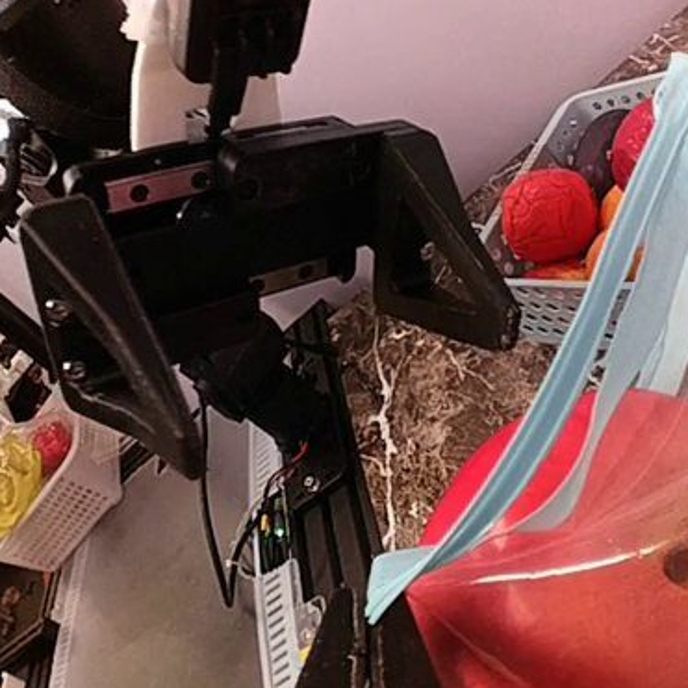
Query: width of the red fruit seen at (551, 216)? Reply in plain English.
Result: About 6.2 centimeters.
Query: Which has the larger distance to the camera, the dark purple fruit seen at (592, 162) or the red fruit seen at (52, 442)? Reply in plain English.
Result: It would be the red fruit.
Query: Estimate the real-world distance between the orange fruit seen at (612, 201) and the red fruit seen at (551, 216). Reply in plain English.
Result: Approximately 4.3 centimeters.
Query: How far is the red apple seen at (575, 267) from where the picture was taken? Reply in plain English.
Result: Somewhere near 40.4 centimeters.
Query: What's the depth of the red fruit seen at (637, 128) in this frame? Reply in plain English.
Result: Close to 33.0 centimeters.
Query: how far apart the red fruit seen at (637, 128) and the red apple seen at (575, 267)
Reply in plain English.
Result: Around 10.8 centimeters.
